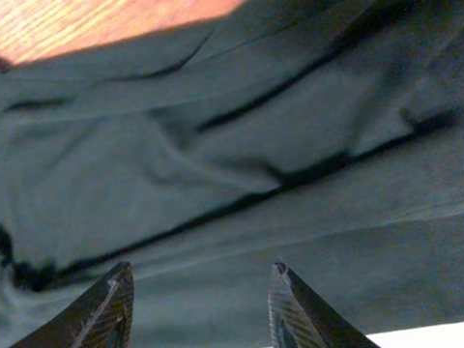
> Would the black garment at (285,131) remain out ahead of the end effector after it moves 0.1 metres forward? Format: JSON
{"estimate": true}
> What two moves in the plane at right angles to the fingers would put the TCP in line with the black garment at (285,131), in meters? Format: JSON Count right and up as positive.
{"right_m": 0.056, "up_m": 0.008}
